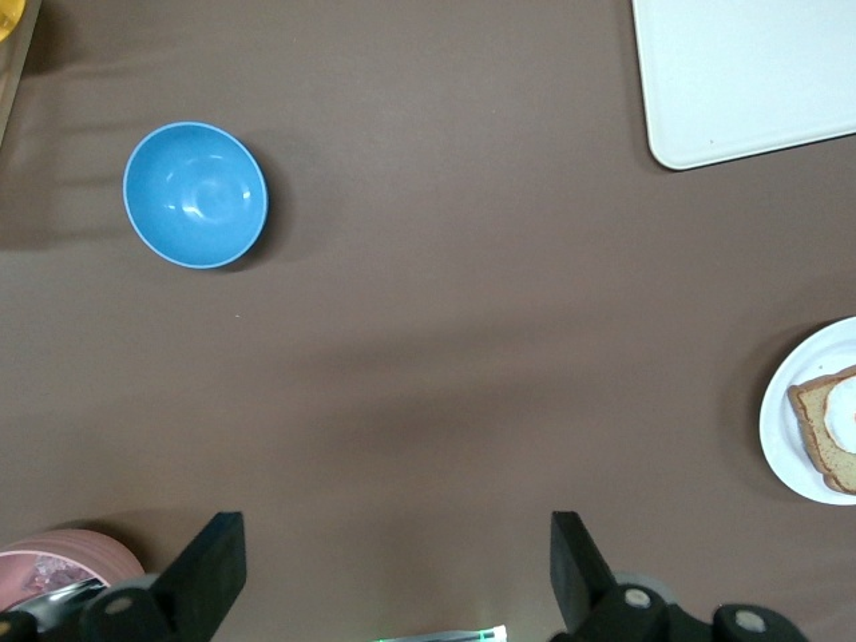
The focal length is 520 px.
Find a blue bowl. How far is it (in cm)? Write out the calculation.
Position in the image: (194, 190)
Endpoints: (195, 122), (195, 268)
Size in pixels = 268 − 122 = 146 px
Real size ≈ 13.8 cm
Distance from the camera = focal length × real size / size in pixels = 520 × 13.8 / 146 = 49.2 cm
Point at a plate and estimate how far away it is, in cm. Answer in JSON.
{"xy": [827, 351], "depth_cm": 56.7}
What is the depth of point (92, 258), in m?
0.55
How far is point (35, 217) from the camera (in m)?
0.54
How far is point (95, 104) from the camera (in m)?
0.52
